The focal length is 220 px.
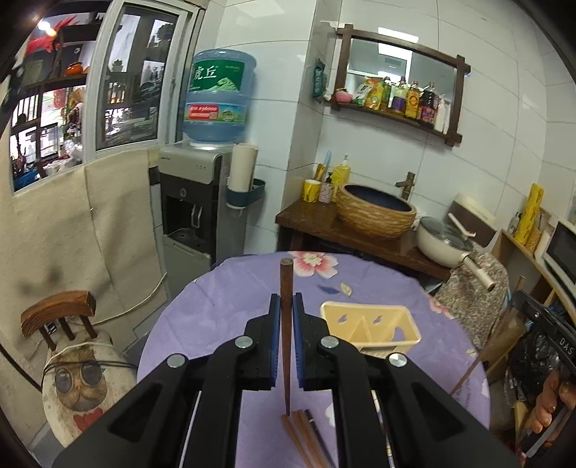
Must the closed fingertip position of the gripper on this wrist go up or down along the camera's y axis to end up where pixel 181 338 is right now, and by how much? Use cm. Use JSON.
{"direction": "down", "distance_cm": 14.5}

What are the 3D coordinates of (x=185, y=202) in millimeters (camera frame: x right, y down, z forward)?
(-437, -175, 870)

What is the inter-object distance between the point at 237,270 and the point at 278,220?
439 millimetres

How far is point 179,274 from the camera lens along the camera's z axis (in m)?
1.01

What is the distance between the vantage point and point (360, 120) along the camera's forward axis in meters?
1.04

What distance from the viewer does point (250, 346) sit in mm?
73

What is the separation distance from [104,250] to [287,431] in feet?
2.88

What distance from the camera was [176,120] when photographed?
81.6cm

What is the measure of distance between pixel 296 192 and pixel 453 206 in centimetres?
84.8

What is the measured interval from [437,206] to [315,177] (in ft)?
2.45

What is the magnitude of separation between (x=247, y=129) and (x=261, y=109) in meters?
0.12

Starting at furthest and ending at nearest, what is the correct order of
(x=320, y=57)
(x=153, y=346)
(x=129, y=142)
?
(x=320, y=57), (x=129, y=142), (x=153, y=346)

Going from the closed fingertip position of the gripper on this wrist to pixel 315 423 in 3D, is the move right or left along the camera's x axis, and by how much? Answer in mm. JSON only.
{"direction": "right", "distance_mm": 45}

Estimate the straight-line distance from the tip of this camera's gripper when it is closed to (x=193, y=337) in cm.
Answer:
32.8

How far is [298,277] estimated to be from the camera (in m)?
0.58

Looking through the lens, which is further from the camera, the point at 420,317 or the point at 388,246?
the point at 388,246

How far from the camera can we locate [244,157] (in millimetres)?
716

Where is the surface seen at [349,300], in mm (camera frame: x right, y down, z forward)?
(158, 147, 532)

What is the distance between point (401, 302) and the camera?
1.776 ft

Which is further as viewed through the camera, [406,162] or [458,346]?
[406,162]

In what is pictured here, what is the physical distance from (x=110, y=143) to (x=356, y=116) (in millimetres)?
1209

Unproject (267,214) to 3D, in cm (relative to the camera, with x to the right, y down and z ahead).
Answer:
(-9.5, -13.5, 103.3)

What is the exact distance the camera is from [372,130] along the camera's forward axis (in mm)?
1037

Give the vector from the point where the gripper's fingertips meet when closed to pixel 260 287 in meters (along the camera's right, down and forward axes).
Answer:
(-0.063, 0.072, 0.389)

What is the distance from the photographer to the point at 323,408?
0.29 m

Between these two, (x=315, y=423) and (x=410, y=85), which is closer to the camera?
(x=315, y=423)

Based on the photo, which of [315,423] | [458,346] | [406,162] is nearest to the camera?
[315,423]
